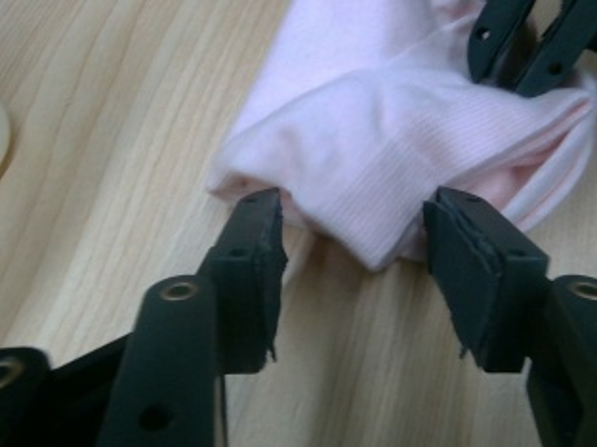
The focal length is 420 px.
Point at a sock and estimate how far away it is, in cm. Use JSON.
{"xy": [401, 134], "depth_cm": 9.0}
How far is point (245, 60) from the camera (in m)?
0.15
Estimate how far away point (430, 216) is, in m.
0.09
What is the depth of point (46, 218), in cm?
13.1
